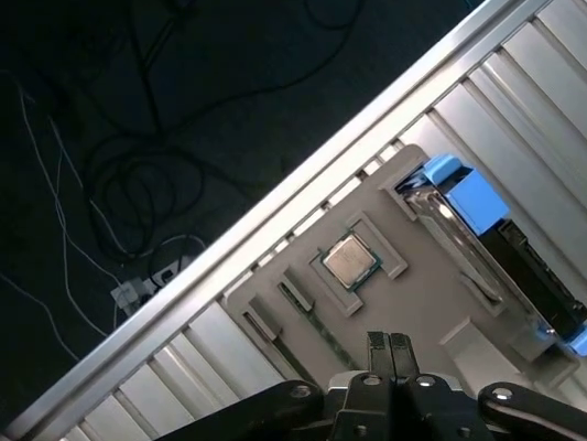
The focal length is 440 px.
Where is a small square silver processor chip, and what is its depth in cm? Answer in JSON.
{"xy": [348, 260], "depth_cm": 35.0}
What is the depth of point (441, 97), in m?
0.374
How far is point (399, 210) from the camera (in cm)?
36.1
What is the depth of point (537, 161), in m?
0.369
